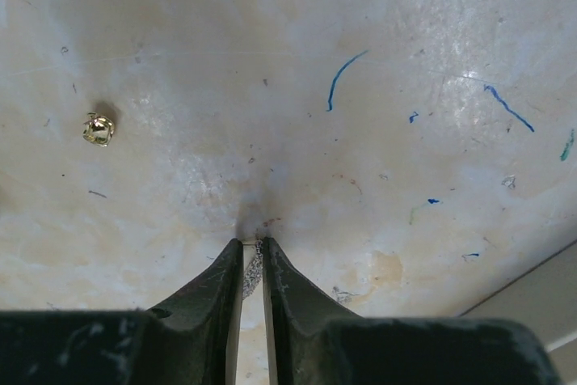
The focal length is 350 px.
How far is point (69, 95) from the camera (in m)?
0.121
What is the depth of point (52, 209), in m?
0.151
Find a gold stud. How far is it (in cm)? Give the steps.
Pixel: (98, 133)
Endpoints: (84, 123), (111, 135)
Span in the image = sqrt((111 - 84)^2 + (135 - 123)^2) = 30 px
Real span: about 1.1 cm
Distance = focal length * real span / span in the image = 350 * 1.1 / 30 = 12.8 cm
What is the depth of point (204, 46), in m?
0.108
